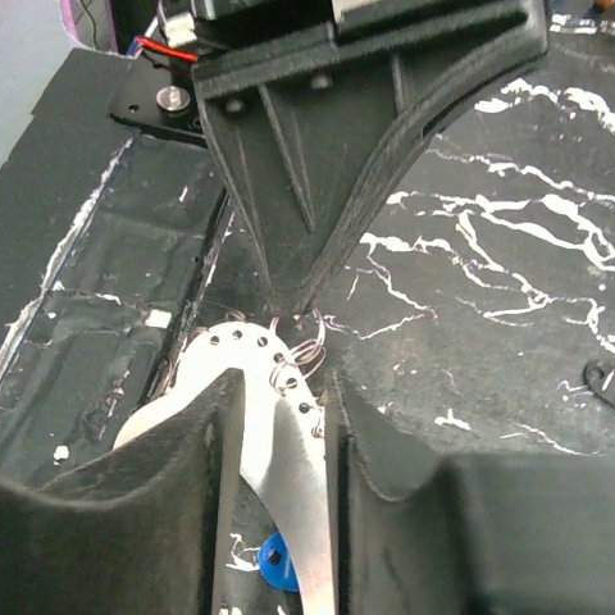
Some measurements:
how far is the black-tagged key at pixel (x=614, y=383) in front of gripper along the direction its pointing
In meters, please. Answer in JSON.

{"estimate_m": 0.07}

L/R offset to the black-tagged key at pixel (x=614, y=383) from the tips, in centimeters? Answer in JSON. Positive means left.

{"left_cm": -16}

